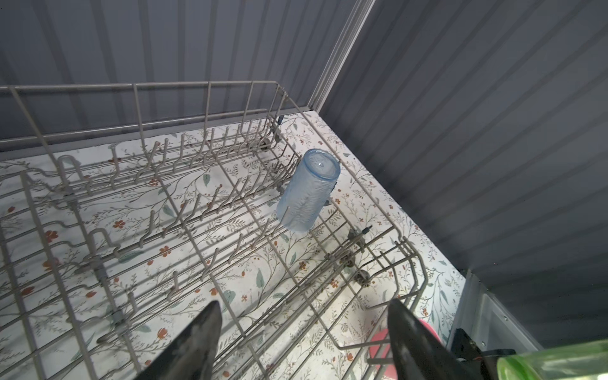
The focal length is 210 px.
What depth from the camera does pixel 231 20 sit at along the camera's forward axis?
426 millimetres

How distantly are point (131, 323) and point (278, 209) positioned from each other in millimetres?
258

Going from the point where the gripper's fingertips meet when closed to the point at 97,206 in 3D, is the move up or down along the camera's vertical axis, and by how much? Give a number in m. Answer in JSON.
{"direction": "up", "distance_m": 0.026}

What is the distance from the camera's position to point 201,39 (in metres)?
0.417

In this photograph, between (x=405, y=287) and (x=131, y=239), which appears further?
(x=405, y=287)

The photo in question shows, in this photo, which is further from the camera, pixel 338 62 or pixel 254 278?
pixel 338 62

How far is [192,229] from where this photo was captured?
382mm

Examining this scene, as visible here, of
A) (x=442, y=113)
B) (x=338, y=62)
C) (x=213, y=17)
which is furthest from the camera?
(x=338, y=62)

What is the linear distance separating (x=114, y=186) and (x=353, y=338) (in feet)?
1.615

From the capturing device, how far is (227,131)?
20.16 inches

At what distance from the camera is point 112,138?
1.354 ft

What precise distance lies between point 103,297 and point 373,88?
2.491ft

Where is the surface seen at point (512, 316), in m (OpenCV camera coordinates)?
(0.592, 0.336, 0.602)

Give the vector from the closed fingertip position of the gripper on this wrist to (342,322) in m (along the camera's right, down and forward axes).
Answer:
(0.073, 0.182, 0.307)

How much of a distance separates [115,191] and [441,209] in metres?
0.794

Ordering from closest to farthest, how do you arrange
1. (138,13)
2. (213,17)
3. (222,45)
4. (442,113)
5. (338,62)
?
(138,13)
(213,17)
(222,45)
(442,113)
(338,62)

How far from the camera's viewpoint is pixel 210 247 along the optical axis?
0.378 m

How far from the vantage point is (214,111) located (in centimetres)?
56.4

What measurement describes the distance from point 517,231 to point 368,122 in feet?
1.589

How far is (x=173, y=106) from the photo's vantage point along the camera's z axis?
1.573ft

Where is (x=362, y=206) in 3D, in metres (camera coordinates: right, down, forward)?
(0.167, 0.044, 0.610)

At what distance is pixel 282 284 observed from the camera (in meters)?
0.395

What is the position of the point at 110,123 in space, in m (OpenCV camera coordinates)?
(-0.383, -0.123, 0.421)

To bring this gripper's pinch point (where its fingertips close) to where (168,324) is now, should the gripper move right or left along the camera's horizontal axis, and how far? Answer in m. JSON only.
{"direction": "left", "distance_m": 0.190}

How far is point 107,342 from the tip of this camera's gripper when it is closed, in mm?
318

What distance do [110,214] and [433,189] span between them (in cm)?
76.6

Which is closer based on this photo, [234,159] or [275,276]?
[275,276]
